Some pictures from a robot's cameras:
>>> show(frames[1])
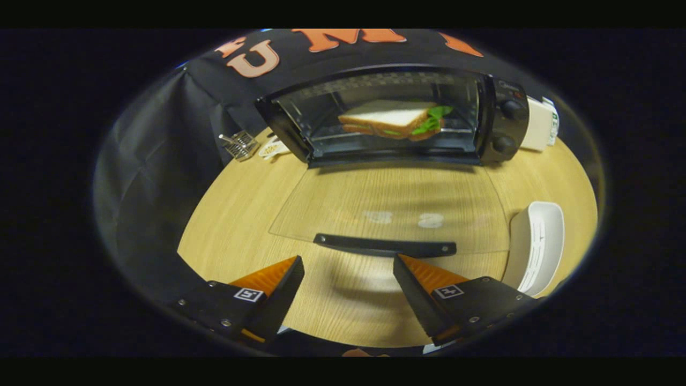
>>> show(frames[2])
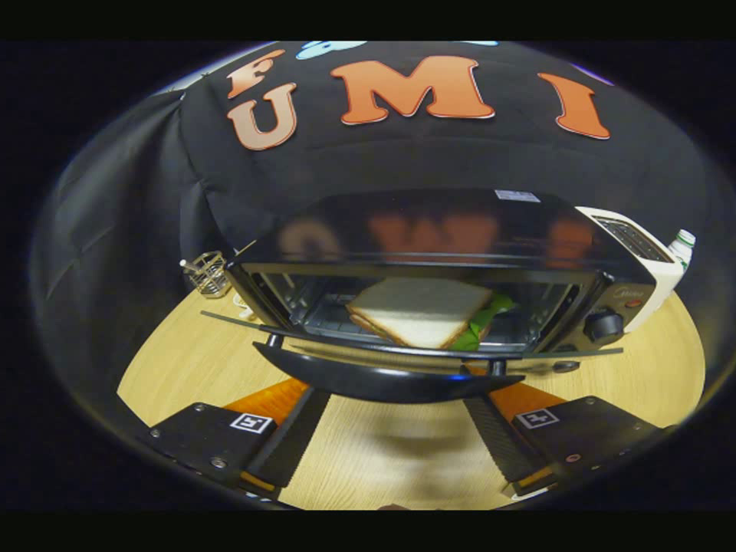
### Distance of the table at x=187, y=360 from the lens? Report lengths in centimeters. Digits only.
39.9

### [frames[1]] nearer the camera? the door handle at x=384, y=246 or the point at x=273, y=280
point at x=273, y=280

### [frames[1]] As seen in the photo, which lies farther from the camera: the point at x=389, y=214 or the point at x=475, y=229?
point at x=389, y=214

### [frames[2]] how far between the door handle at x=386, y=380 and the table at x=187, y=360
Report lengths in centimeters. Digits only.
52.4

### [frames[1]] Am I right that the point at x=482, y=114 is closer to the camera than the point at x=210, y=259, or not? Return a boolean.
true

